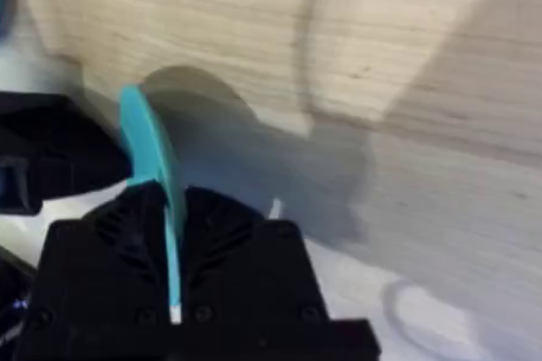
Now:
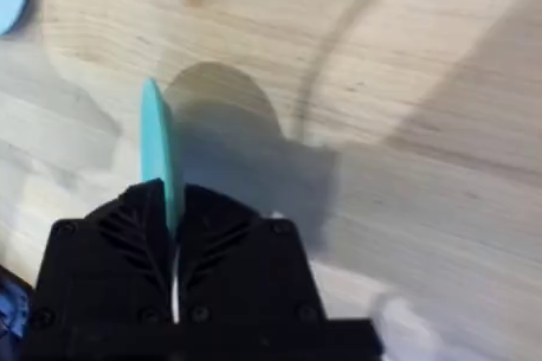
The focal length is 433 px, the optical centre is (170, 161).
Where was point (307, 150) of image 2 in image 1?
[313, 147]
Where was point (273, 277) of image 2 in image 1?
on the gripper
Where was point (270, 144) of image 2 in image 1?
[271, 142]
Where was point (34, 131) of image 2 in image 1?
hidden
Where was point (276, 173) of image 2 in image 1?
[281, 172]
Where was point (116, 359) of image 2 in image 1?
on the gripper
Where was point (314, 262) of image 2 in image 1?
[334, 264]
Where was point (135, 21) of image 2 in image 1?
[111, 17]
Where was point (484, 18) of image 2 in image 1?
out of view
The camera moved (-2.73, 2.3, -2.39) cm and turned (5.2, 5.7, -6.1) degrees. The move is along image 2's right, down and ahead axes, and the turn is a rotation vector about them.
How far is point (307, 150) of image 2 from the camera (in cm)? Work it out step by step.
Match in image 1: (313, 147)
Lens distortion: small
With the camera's turn undone = (313, 147) rotated by (-5.2, -5.7, 6.1) degrees = (266, 199)
Parallax in y = 199 - 150 = 49 px
Pixels from centre = 199 - 161 = 38 px
Depth = (focal length * move down - pixels from centre * move ahead) / parallax = (433 * 2.3 - 38 * (-2.39)) / 49 = (995.9 - (-90.82)) / 49 = 1086.72 / 49 = 22.2 cm
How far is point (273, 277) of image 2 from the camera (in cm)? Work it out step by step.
Match in image 1: it moves with the camera, so can't triangulate
Depth ≈ 12.6 cm
